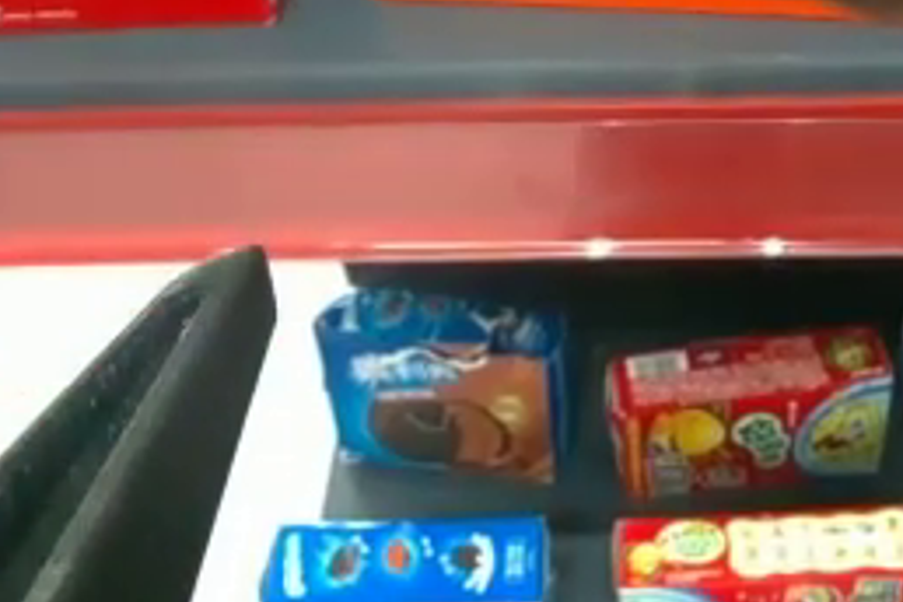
**Question:** Give me the longest visible dimension of the red box at <740, 407>. (Unit: inches) Digits only.
**Answer:** 5.7

**Question:** What's the z-distance of the red box at <740, 407> from the camera (inches)? Digits only.
**Answer:** 23.4

